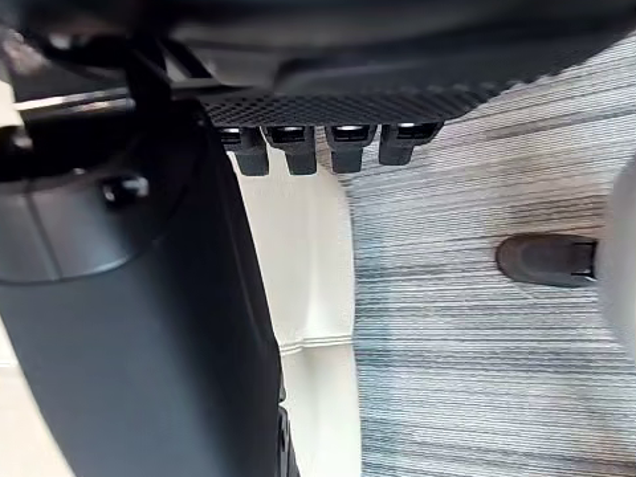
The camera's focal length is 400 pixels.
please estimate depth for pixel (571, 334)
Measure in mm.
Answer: Maybe 542 millimeters.
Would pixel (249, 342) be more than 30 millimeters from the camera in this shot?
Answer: yes
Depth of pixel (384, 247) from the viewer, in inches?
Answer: 25.8 inches, roughly.
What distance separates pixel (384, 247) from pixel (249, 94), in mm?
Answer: Looks like 604 millimeters.
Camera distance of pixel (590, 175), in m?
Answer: It's 0.544 meters away.
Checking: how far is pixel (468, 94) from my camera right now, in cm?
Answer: Roughly 7.6 centimeters.
